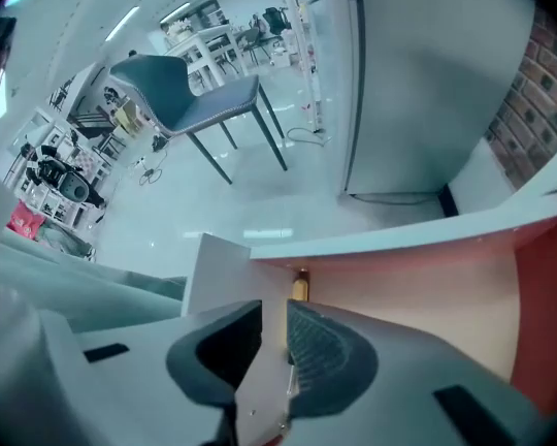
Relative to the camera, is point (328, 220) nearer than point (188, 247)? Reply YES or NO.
YES.

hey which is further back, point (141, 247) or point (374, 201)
Point (141, 247).

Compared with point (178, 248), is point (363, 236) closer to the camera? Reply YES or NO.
YES.

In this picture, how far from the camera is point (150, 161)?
144.1 centimeters.

